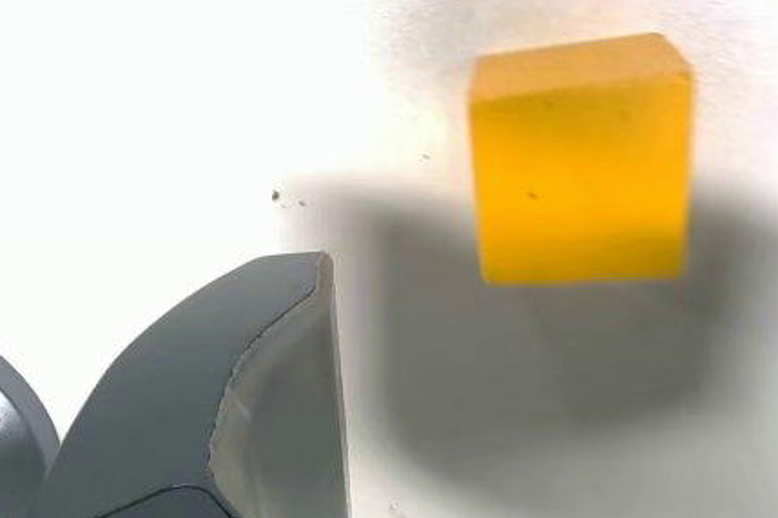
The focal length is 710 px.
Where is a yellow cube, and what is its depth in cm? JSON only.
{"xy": [577, 124], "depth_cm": 13.2}
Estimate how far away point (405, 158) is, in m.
0.18
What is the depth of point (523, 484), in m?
0.23
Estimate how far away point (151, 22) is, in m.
0.18
